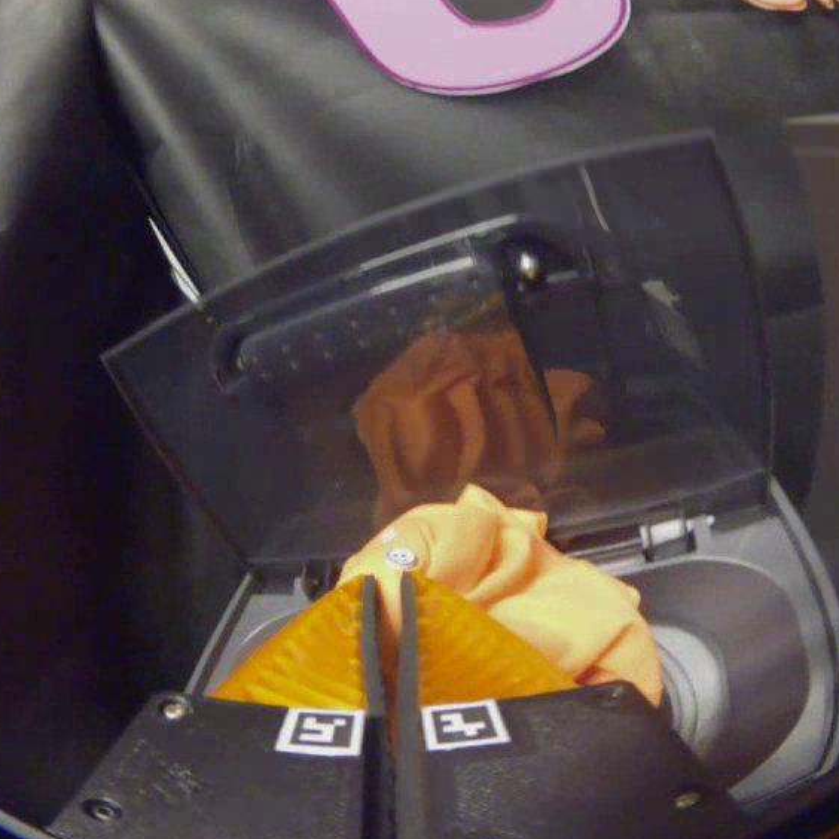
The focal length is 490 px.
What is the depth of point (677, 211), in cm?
17.0
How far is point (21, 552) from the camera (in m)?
0.24
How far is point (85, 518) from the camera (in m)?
0.30
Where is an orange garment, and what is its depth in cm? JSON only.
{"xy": [451, 409], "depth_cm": 22.9}
